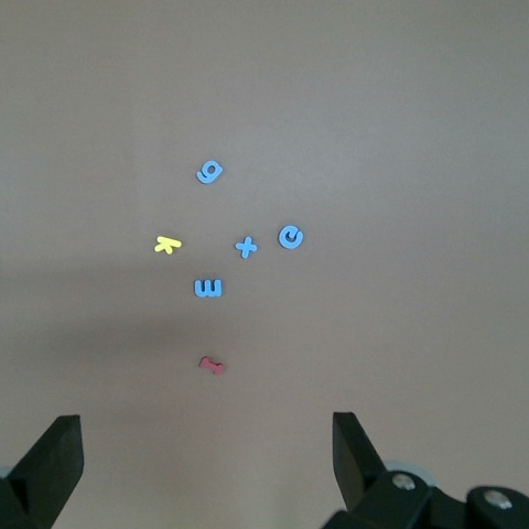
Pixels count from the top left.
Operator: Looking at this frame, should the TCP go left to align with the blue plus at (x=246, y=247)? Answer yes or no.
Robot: No
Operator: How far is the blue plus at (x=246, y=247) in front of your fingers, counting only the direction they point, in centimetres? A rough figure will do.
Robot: About 43 cm
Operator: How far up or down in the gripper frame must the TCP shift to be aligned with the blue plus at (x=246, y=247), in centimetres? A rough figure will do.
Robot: 4 cm up
